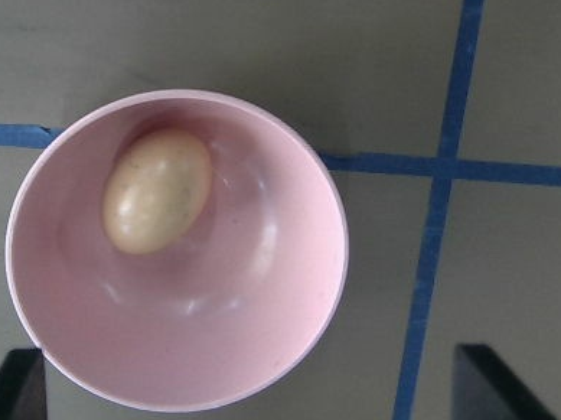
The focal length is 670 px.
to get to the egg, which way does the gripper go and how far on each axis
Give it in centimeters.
2.7 centimeters to the left, 1.8 centimeters up and 12.1 centimeters forward.
